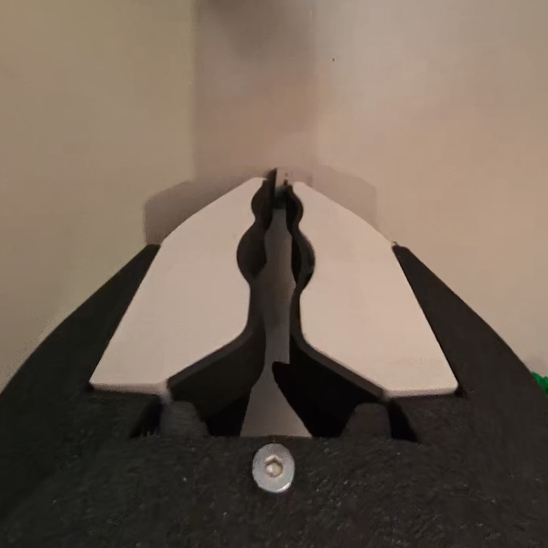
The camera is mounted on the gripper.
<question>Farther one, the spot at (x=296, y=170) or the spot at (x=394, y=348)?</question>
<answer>The spot at (x=296, y=170).</answer>
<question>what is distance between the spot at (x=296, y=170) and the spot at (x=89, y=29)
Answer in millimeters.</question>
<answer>94 millimeters.</answer>
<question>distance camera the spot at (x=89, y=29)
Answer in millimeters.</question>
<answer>124 millimeters.</answer>
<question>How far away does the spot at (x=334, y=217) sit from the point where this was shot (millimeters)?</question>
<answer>104 millimeters.</answer>
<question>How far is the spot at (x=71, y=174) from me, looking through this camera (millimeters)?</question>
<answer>134 millimeters.</answer>
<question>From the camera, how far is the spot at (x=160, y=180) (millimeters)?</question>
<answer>139 millimeters.</answer>
